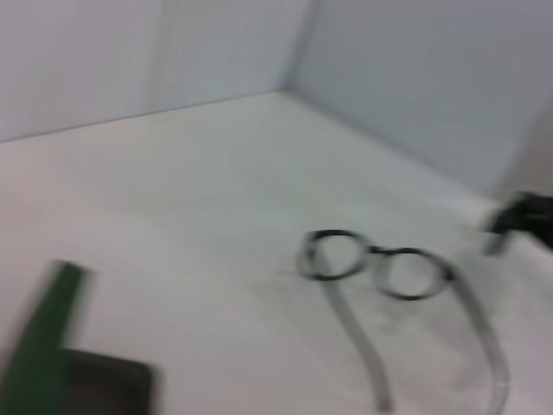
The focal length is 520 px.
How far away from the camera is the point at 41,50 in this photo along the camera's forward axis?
1.406 feet

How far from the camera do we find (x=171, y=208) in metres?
0.472

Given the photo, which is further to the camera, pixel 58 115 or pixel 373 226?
pixel 373 226

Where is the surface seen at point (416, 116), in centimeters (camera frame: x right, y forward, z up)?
(23.7, 85.8, 15.2)

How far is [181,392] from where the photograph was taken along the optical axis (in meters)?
0.315

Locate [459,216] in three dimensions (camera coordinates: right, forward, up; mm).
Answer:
(251, 707, -9)

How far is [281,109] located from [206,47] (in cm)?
20.7

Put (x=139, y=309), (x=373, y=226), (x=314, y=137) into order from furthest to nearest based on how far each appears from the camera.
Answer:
1. (x=314, y=137)
2. (x=373, y=226)
3. (x=139, y=309)

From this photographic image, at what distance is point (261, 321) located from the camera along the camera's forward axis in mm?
392

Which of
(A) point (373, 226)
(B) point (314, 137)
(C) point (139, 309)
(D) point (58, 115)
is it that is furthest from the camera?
(B) point (314, 137)

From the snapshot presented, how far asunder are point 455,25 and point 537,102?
165 millimetres

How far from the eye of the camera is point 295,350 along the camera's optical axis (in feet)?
1.241

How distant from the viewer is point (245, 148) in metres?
0.638

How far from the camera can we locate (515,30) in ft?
2.503

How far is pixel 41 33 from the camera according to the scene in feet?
1.371

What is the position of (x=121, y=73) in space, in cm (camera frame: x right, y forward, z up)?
(-14.7, 52.3, 13.5)

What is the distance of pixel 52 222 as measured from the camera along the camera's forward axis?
39.9 cm

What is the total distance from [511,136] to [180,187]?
1.813 ft

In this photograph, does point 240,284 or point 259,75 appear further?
point 259,75

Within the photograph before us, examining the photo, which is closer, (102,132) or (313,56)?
(102,132)

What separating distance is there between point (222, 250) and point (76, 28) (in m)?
0.223

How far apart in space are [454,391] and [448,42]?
574 millimetres

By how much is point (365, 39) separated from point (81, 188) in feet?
1.887
